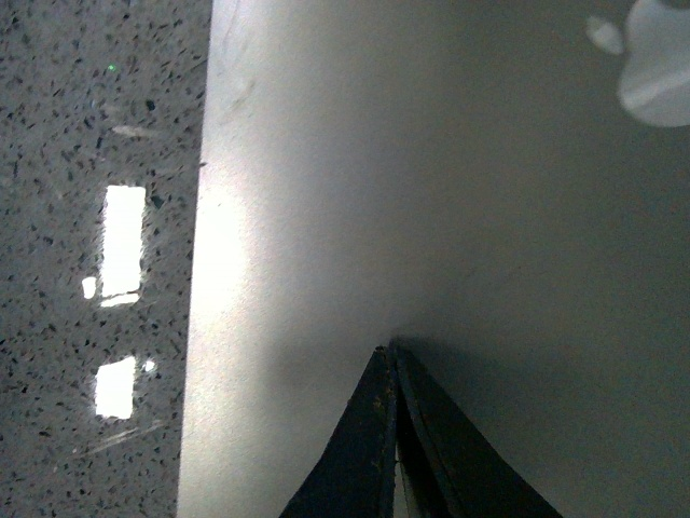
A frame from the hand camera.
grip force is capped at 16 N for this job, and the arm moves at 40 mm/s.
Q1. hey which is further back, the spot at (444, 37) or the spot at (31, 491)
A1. the spot at (31, 491)

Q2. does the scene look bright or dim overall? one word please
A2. dim

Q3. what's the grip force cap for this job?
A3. 16 N

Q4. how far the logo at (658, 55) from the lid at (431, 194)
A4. 6.1 cm

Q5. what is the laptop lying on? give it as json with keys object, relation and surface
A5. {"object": "laptop", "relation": "on", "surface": "speckled surface"}

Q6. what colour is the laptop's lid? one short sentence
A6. the lid is silver-grey.

